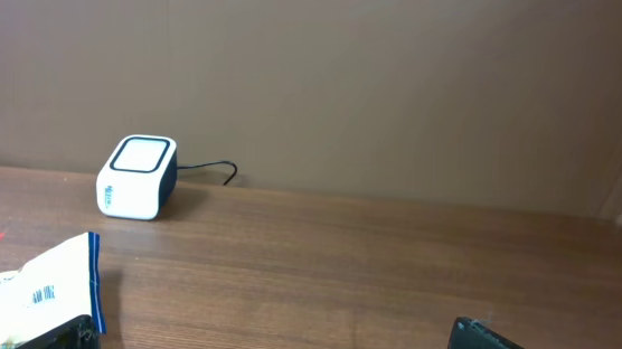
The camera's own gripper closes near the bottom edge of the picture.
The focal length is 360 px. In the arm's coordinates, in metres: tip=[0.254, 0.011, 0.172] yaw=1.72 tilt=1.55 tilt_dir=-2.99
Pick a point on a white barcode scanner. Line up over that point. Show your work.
White barcode scanner: pixel (137, 179)
Where the gripper would land: below the picture
Offset right in the picture ≈ -0.181 m
Offset up in the picture ≈ 0.385 m
Picture right, in the arm's axes = (cos(yaw), sin(yaw)) = (cos(1.72), sin(1.72)) = (-0.149, 0.989)
Picture up, in the arm's axes = (-sin(yaw), cos(yaw)) = (-0.989, -0.149)
Move = offset right × picture right + offset up × picture up = -0.181 × (-0.149, 0.989) + 0.385 × (-0.989, -0.149) = (-0.354, -0.236) m
New position = tip + move = (0.254, 0.011) + (-0.354, -0.236) = (-0.100, -0.225) m
Distance to move = √((-0.354)² + (-0.236)²) = 0.425 m
Lined up before moving (within 0.02 m)? 0.425 ≥ 0.02, so no
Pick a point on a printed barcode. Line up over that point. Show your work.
Printed barcode: pixel (45, 294)
Where the gripper would land: below the picture
Offset right in the picture ≈ -0.183 m
Offset up in the picture ≈ 0.166 m
Picture right, in the arm's axes = (cos(yaw), sin(yaw)) = (cos(1.72), sin(1.72)) = (-0.149, 0.989)
Picture up, in the arm's axes = (-sin(yaw), cos(yaw)) = (-0.989, -0.149)
Move = offset right × picture right + offset up × picture up = -0.183 × (-0.149, 0.989) + 0.166 × (-0.989, -0.149) = (-0.137, -0.206) m
New position = tip + move = (0.254, 0.011) + (-0.137, -0.206) = (0.117, -0.195) m
Distance to move = √((-0.137)² + (-0.206)²) = 0.247 m
Lined up before moving (within 0.02 m)? 0.247 ≥ 0.02, so no
